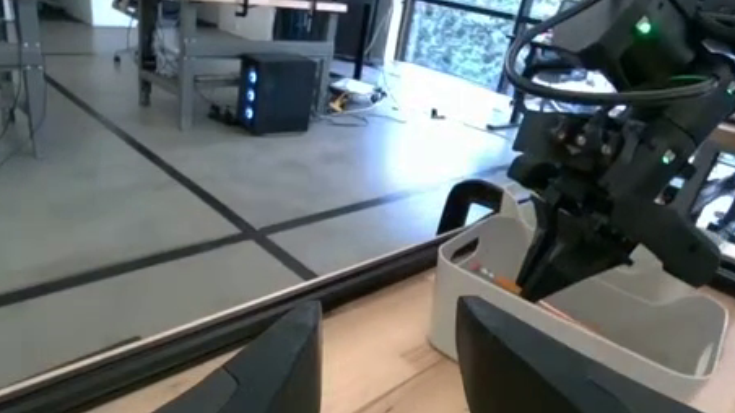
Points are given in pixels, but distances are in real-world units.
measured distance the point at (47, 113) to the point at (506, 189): 3.3 m
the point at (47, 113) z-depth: 3.1 m
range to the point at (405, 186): 3.0 m
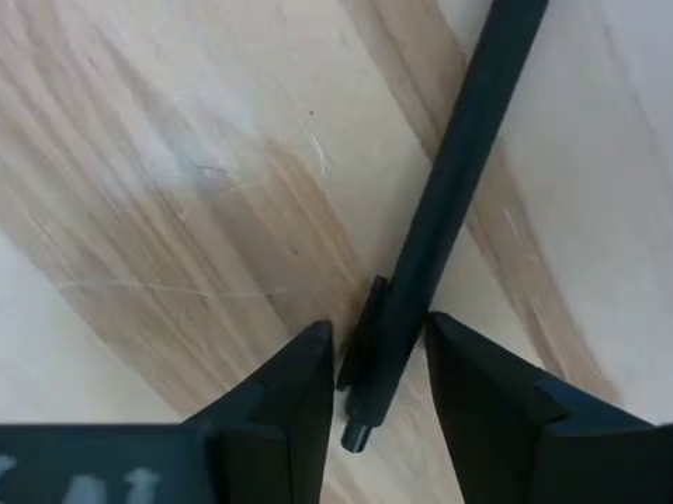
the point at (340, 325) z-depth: 0.1 m
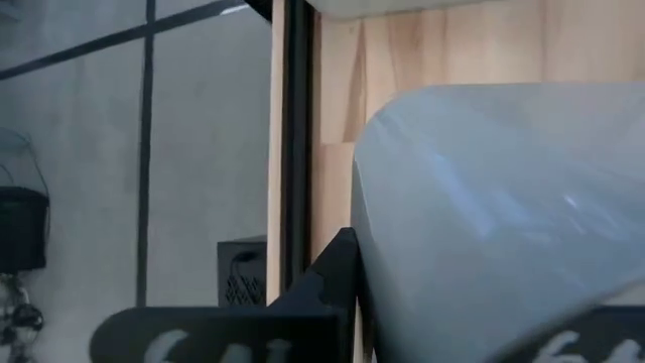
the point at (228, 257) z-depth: 0.6 m
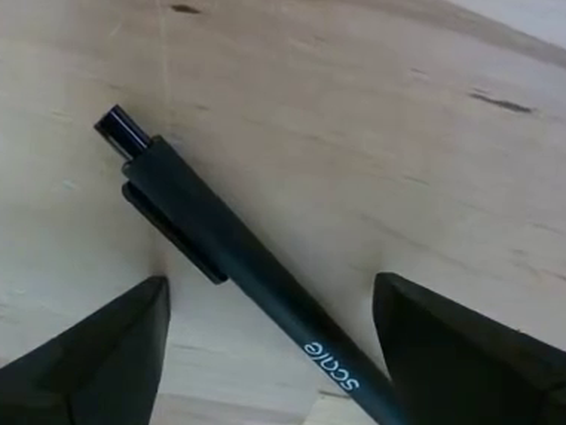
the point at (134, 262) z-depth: 0.1 m
